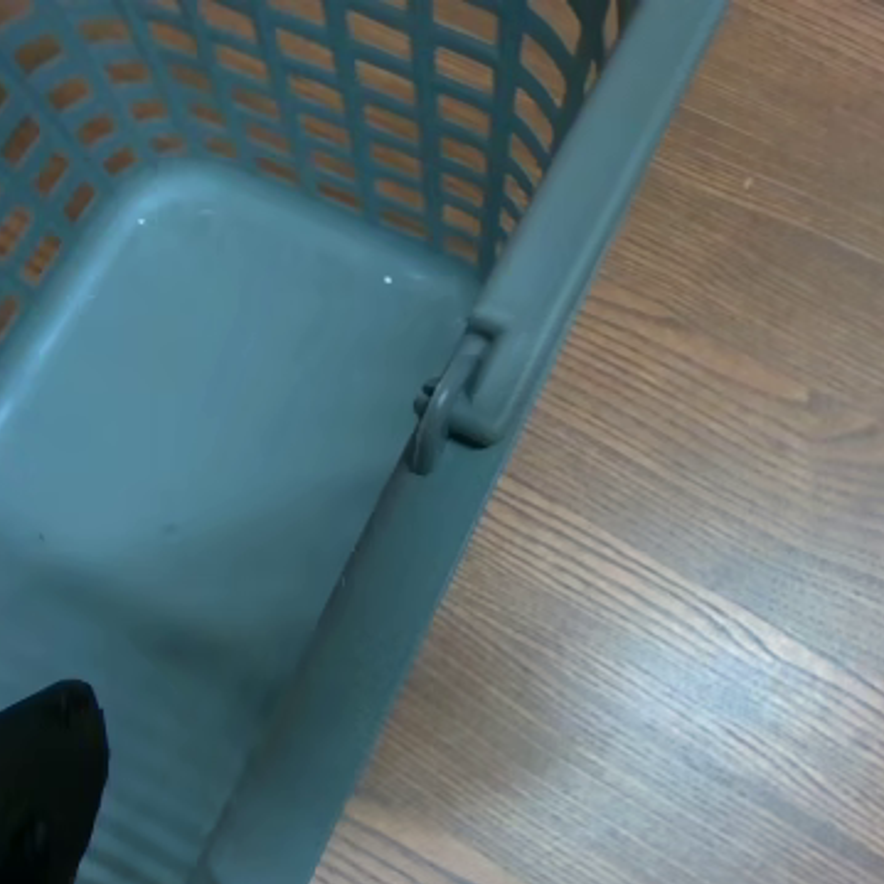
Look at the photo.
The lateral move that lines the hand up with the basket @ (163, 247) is 18.6 cm left.
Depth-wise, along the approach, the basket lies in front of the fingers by 35.0 cm.
